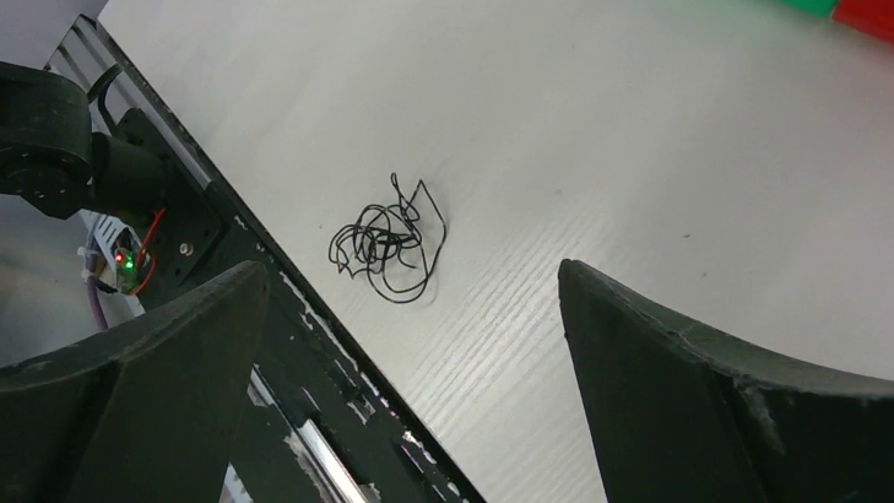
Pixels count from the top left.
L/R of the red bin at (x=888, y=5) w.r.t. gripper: Right.
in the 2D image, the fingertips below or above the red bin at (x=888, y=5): Below.
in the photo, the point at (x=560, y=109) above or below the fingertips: Above.
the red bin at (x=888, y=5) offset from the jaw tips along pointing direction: 12.2cm.
